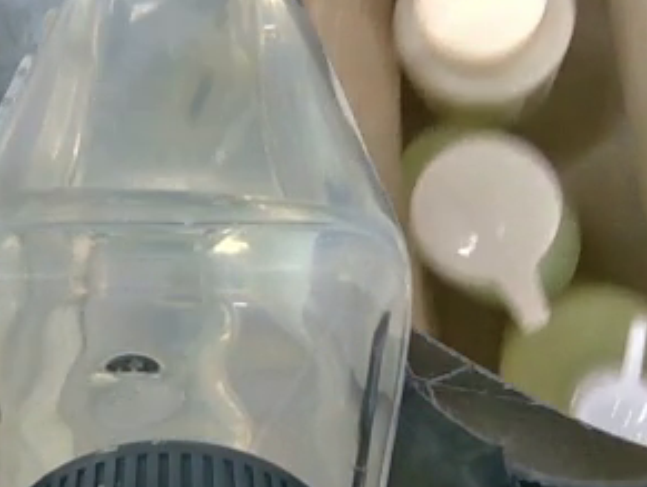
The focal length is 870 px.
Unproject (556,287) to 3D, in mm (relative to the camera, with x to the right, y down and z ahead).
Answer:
(82, 15, 329)

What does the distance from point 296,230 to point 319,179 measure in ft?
0.038

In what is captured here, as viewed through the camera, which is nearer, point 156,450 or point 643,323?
point 156,450

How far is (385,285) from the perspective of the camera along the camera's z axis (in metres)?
0.097

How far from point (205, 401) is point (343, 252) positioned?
21 millimetres

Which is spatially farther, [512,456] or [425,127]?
[425,127]

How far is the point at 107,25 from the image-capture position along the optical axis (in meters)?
0.133

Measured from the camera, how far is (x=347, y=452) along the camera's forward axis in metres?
0.098

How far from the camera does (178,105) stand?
0.369ft

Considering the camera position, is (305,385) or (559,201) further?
(559,201)

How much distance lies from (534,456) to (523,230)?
0.751ft

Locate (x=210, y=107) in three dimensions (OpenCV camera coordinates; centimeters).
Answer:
(-1.5, -1.8, 11.2)

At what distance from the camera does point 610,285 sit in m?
0.468

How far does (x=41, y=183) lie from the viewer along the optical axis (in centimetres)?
9.4

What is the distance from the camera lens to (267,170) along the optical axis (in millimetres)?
101

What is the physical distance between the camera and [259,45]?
13.1 cm

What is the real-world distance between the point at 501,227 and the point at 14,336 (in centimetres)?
23.1

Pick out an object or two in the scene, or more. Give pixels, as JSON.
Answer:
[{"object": "clear bottle", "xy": [174, 299]}]
